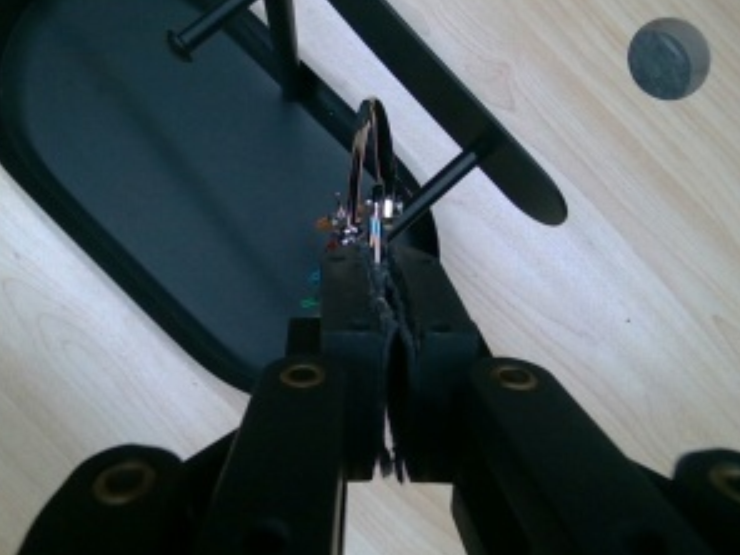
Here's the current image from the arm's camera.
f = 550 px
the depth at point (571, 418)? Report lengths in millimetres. 68
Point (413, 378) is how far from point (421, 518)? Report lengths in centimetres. 28
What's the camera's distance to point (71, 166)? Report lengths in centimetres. 31
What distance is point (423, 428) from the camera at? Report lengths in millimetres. 82
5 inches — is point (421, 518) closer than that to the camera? no
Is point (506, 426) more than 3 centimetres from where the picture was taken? yes
